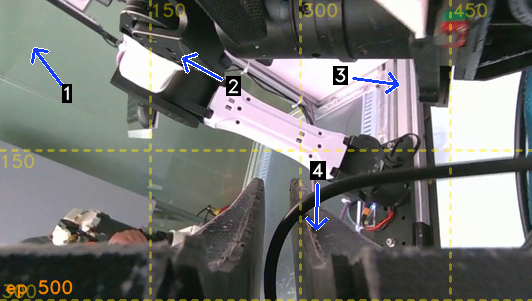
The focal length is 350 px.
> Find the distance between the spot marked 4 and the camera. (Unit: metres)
0.09
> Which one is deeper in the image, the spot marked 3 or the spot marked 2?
spot marked 3
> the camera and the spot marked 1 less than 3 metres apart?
yes
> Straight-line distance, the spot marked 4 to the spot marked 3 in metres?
0.66
